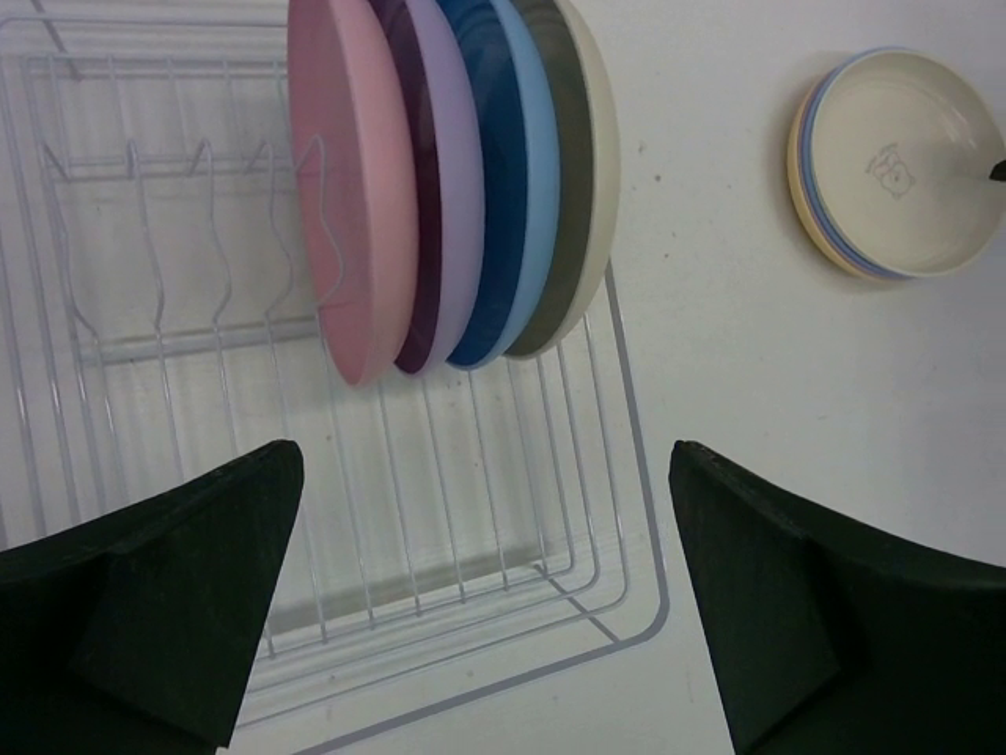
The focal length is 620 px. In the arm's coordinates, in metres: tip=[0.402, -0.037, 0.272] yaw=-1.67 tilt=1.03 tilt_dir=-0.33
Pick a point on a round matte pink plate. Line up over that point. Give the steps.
Round matte pink plate: pixel (348, 109)
Where the gripper would land: (359, 451)
Error right in the picture ≈ -0.027 m
Error up in the picture ≈ 0.124 m
Picture right, in the arm's axes = (cos(yaw), sin(yaw)) = (cos(-1.67), sin(-1.67)) = (-0.099, -0.995)
Picture up, in the arm's axes = (-sin(yaw), cos(yaw)) = (0.995, -0.099)
Move = error right × picture right + error up × picture up = -0.027 × (-0.099, -0.995) + 0.124 × (0.995, -0.099) = (0.126, 0.015) m
Target = tip + move = (0.402, -0.037) + (0.126, 0.015) = (0.528, -0.022) m
Distance to move = √(0.126² + 0.015²) = 0.127 m
Lined up to begin with (within 0.02 m)? 0.127 ≥ 0.02, so no
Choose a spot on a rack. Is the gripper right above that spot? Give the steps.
Rack: pixel (473, 557)
Where the gripper would land: (359, 451)
Error right in the picture ≈ 0.079 m
Error up in the picture ≈ -0.074 m
Picture right, in the arm's axes = (cos(yaw), sin(yaw)) = (cos(-1.67), sin(-1.67)) = (-0.099, -0.995)
Picture up, in the arm's axes = (-sin(yaw), cos(yaw)) = (0.995, -0.099)
Move = error right × picture right + error up × picture up = 0.079 × (-0.099, -0.995) + (-0.074) × (0.995, -0.099) = (-0.081, -0.071) m
Target = tip + move = (0.402, -0.037) + (-0.081, -0.071) = (0.321, -0.108) m
Distance to move = √((-0.081)² + (-0.071)²) = 0.108 m
Lined up (within 0.02 m)? 0.108 ≥ 0.02, so no
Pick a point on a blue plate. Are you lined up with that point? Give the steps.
Blue plate: pixel (519, 129)
Where the gripper would land: (359, 451)
Error right in the picture ≈ 0.038 m
Error up in the picture ≈ 0.125 m
Picture right, in the arm's axes = (cos(yaw), sin(yaw)) = (cos(-1.67), sin(-1.67)) = (-0.099, -0.995)
Picture up, in the arm's axes = (-sin(yaw), cos(yaw)) = (0.995, -0.099)
Move = error right × picture right + error up × picture up = 0.038 × (-0.099, -0.995) + 0.125 × (0.995, -0.099) = (0.121, -0.050) m
Target = tip + move = (0.402, -0.037) + (0.121, -0.050) = (0.523, -0.087) m
Distance to move = √(0.121² + (-0.050)²) = 0.131 m
Lined up (within 0.02 m)? 0.131 ≥ 0.02, so no
